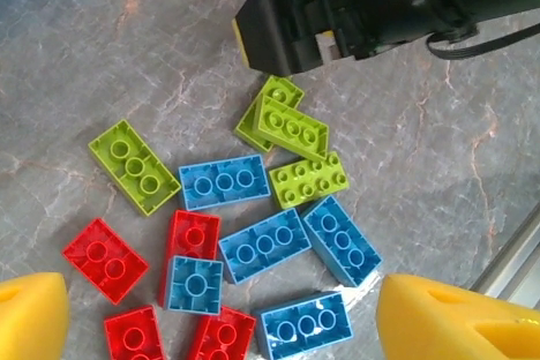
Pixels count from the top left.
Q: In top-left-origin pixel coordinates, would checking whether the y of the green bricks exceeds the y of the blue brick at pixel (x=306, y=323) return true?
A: no
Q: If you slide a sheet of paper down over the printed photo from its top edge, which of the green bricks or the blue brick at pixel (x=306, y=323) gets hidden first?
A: the green bricks
